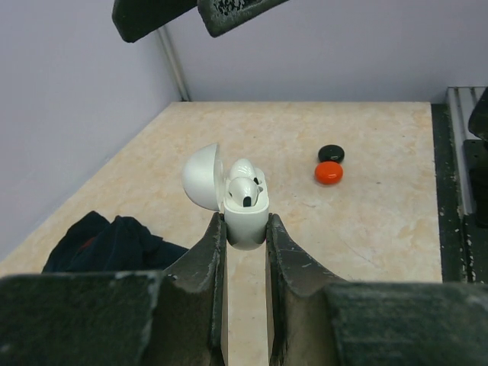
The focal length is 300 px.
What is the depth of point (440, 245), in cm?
40.1
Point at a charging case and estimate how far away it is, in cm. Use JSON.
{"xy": [206, 182], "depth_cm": 12.4}
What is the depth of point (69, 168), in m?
0.659
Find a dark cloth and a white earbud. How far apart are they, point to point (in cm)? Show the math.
Dark cloth: at (95, 244), depth ≈ 41.5 cm
White earbud: at (242, 188), depth ≈ 12.8 cm
Gap in the image plane ≈ 22.7 cm
Depth gap = 41.5 - 12.8 = 28.7 cm
Straight-line distance = √(gap in the image plane² + depth gap²) = √(22.7² + 28.7²) = 36.6 cm
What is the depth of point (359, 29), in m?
0.655
